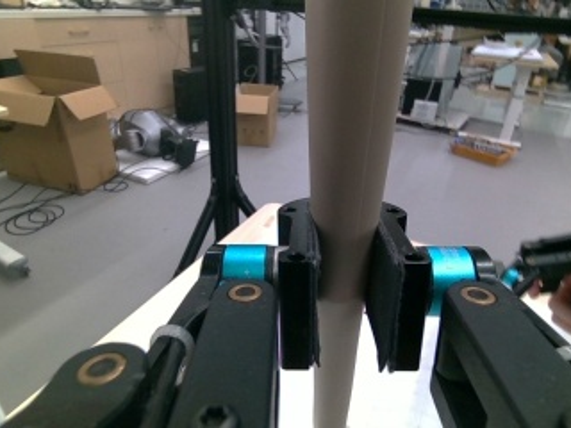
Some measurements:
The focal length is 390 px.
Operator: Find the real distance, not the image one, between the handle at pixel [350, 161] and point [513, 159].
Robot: 3.33 m.
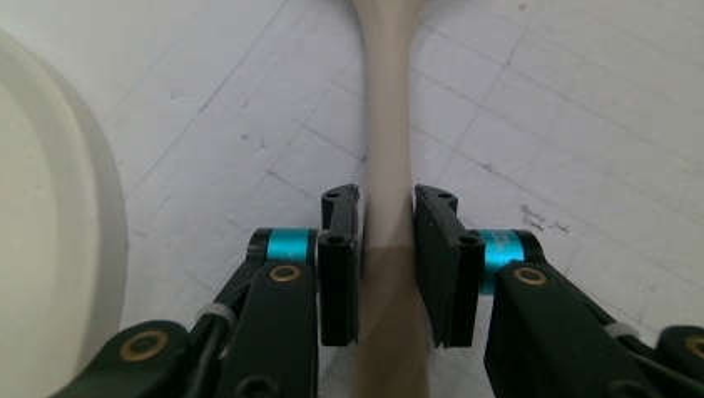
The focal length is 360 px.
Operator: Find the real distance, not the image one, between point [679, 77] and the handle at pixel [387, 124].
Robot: 0.11 m.
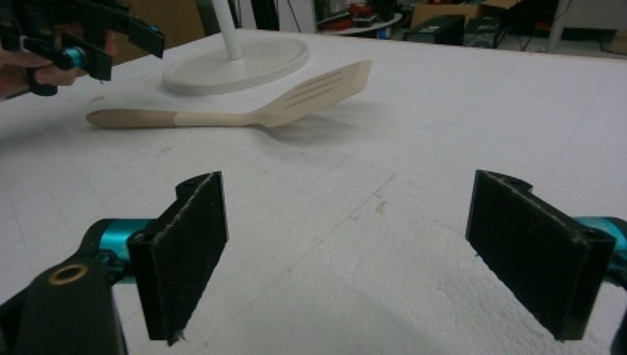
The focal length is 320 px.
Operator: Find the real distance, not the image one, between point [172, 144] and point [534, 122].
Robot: 0.29 m.
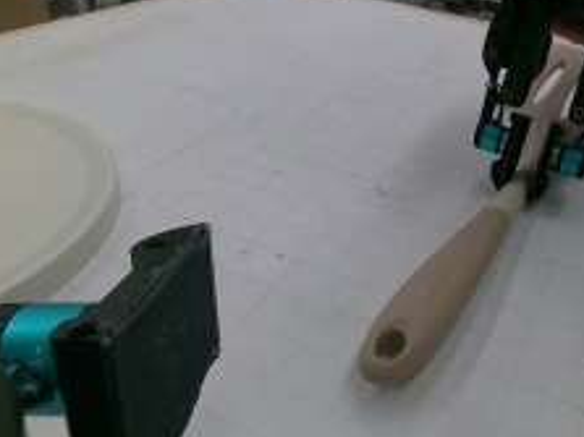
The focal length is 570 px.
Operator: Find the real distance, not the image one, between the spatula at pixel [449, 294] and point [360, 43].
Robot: 0.36 m.
